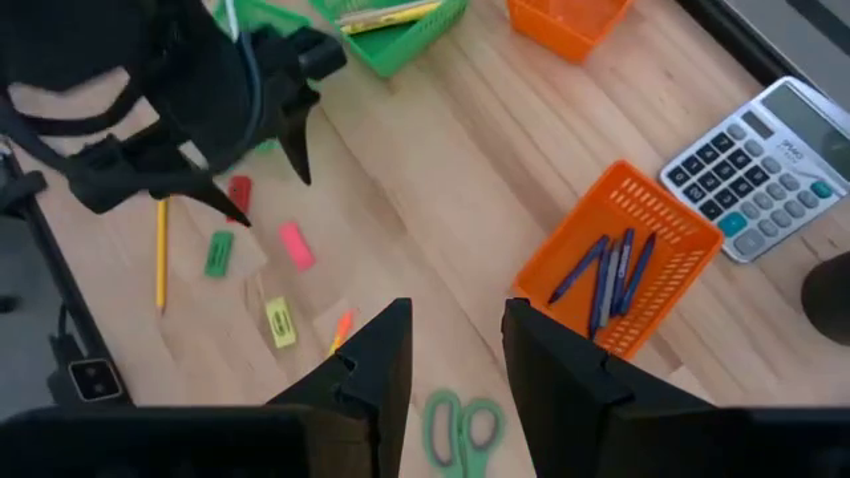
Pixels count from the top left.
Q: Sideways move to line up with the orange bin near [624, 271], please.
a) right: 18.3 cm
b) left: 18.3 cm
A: a
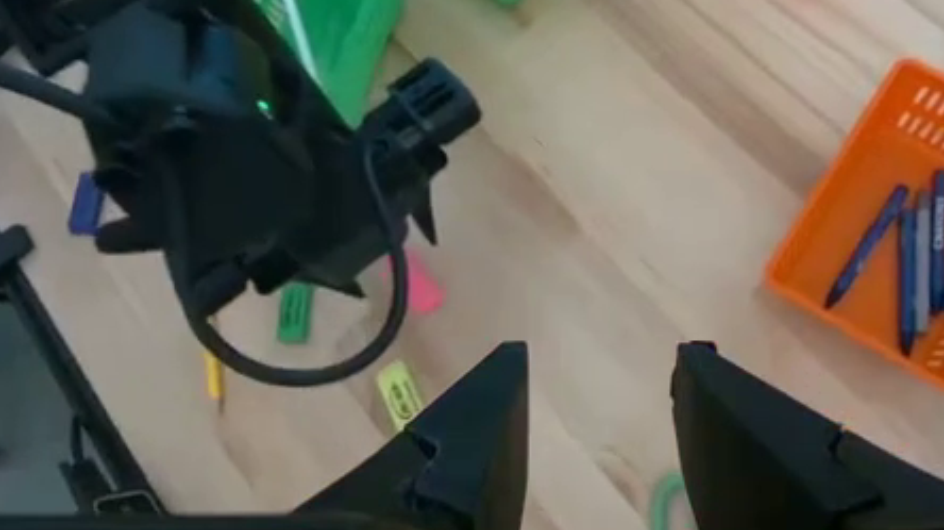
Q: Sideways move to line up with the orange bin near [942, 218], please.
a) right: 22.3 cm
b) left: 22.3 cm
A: a
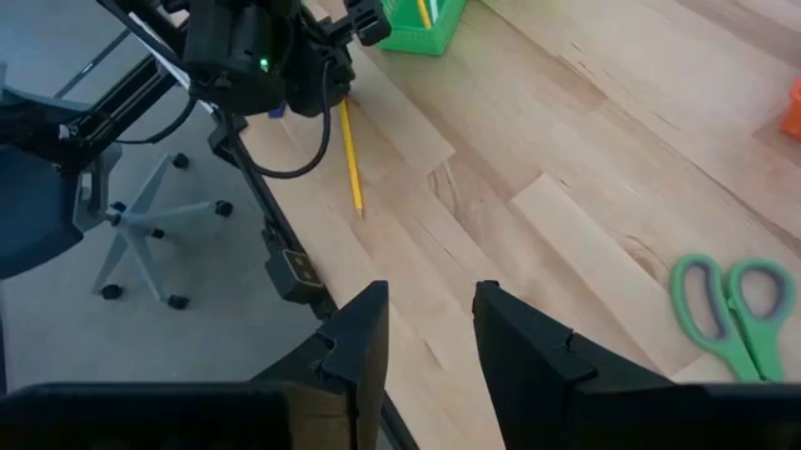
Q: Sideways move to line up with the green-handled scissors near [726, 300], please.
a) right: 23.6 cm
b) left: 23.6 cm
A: a
